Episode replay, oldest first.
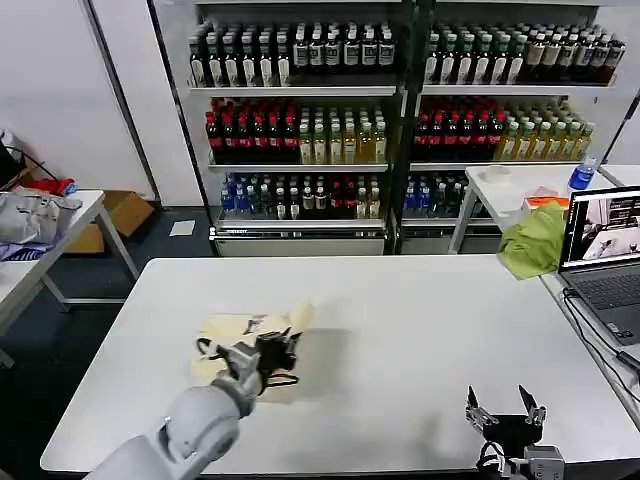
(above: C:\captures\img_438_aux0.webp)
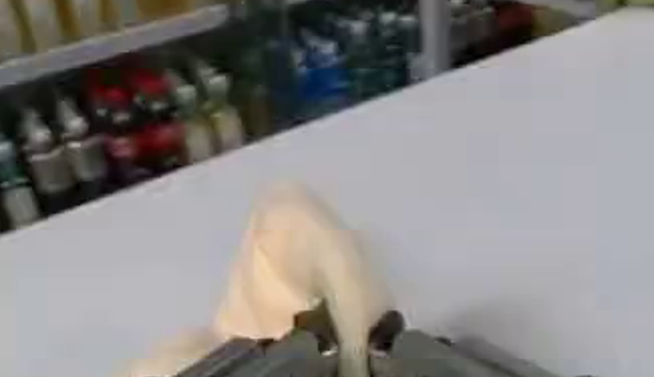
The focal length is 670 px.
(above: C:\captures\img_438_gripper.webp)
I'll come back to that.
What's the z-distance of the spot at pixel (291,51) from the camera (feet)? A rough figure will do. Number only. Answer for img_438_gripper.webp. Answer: 4
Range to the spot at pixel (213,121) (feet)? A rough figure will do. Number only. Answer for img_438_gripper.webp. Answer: 5
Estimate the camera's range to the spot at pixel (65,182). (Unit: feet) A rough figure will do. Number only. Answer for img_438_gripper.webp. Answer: 4
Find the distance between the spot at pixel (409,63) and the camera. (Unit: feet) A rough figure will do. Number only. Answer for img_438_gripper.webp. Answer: 5
